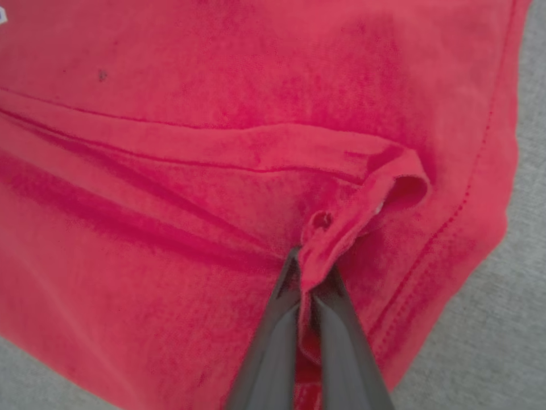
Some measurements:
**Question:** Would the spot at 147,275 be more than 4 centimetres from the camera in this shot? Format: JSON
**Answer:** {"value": true}

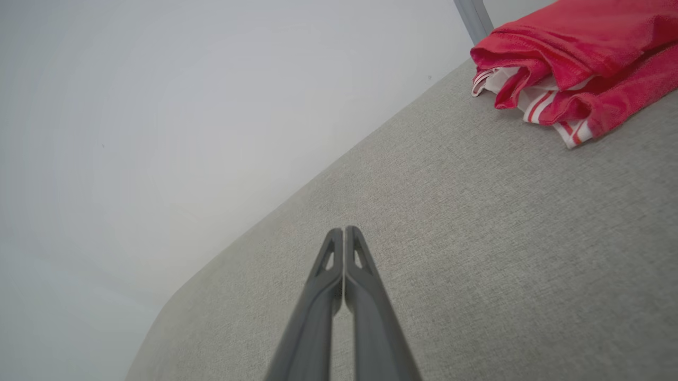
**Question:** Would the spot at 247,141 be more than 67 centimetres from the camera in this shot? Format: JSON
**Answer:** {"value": false}

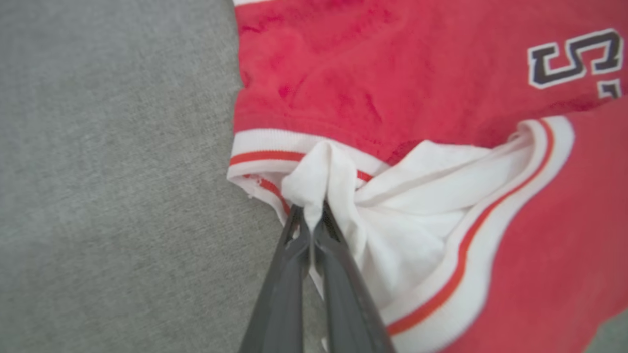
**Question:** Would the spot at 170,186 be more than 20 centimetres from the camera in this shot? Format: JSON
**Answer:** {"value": false}

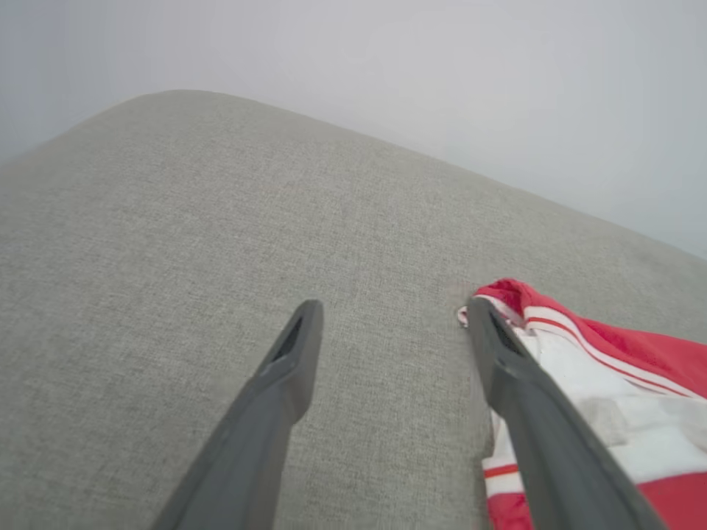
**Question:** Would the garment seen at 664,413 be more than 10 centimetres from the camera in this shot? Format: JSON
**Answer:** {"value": true}

